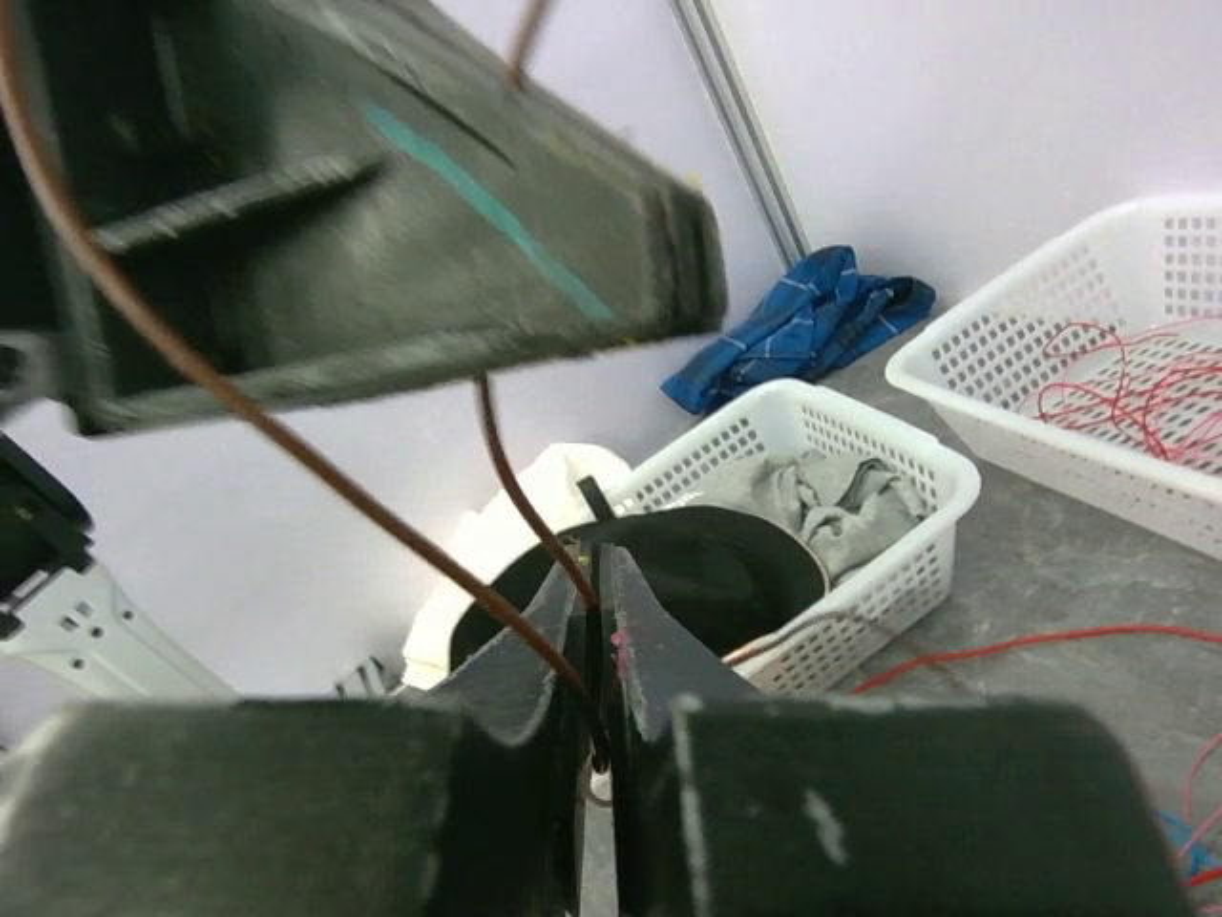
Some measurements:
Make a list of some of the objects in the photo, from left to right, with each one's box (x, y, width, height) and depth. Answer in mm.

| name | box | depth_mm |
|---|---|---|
| white cloth | [403, 443, 227, 245] | 785 |
| white plastic basket | [607, 380, 373, 313] | 658 |
| blue plaid cloth | [663, 246, 273, 169] | 821 |
| gray cloth | [684, 453, 240, 132] | 548 |
| white plastic basket | [886, 195, 336, 363] | 606 |
| red cable | [1029, 319, 193, 151] | 557 |

